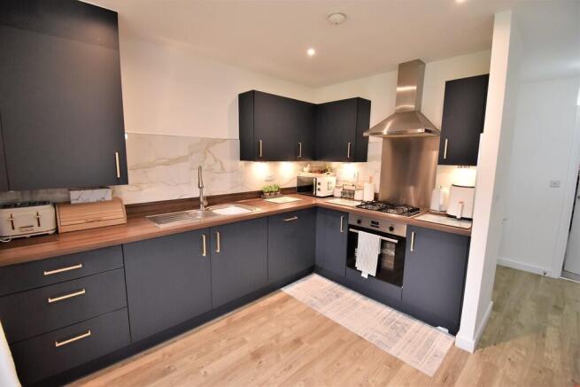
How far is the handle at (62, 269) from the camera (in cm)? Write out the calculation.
Endpoints: (43, 274), (82, 265)
True span ≈ 22.5 cm
Apparent span = √((82 − 43)² + (274 − 265)²) = 40 px
Focal length ≈ 240 px
Depth = focal length × true span ÷ apparent span = 240 × 22.5 ÷ 40 = 135.0 cm
